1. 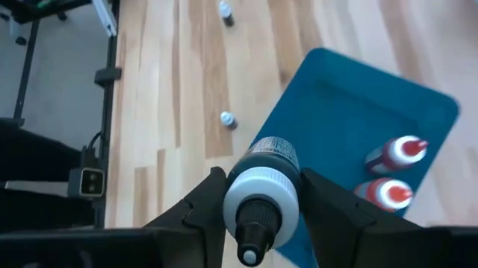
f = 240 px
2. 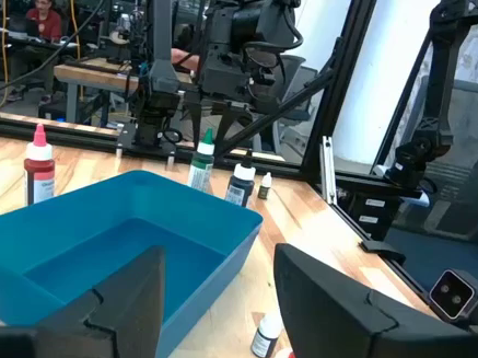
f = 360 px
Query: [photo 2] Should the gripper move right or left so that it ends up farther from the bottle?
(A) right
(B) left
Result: A
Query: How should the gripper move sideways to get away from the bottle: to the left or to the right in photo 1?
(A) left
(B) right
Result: A
